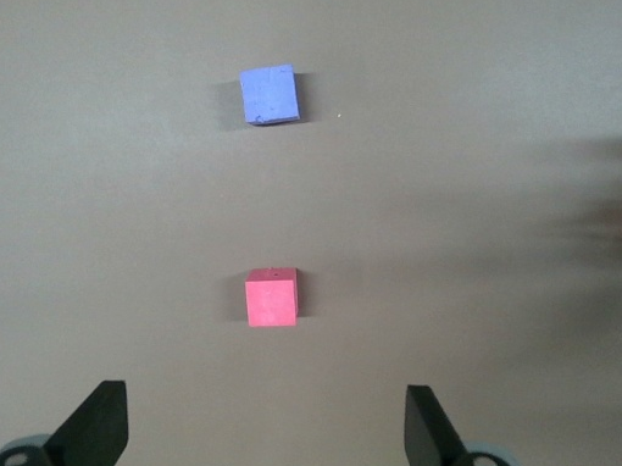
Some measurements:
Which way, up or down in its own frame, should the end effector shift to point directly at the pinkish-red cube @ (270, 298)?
down

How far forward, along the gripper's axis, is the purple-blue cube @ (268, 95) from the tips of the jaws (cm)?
39.6

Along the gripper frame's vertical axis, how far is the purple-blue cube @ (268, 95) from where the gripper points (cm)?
up by 18.6

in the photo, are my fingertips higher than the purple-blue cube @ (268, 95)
no

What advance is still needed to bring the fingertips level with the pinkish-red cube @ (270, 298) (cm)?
41.8

